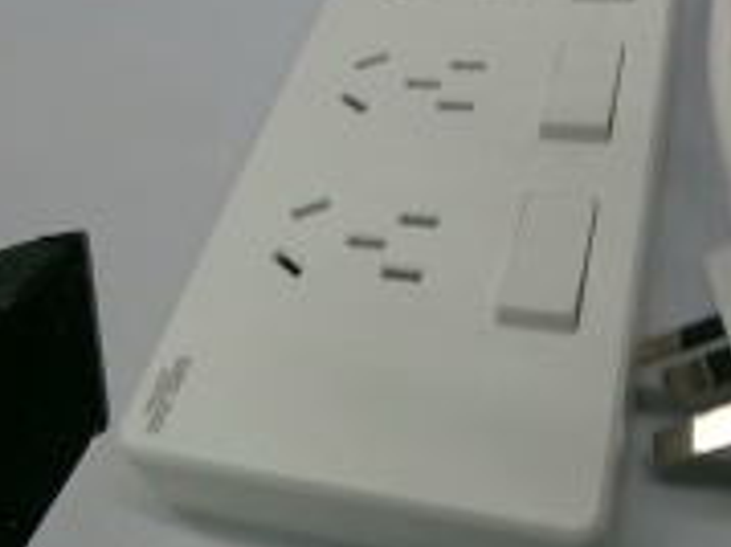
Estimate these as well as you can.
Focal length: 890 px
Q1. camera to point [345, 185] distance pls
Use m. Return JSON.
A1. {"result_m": 0.184}

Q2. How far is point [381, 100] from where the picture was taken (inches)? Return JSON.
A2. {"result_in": 7.7}

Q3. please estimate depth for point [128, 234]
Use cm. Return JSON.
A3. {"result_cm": 22.3}

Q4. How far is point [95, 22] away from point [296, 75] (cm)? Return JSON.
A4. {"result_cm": 10.8}

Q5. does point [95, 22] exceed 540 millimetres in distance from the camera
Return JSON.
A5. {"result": false}

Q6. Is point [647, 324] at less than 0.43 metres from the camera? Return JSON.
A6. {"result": true}

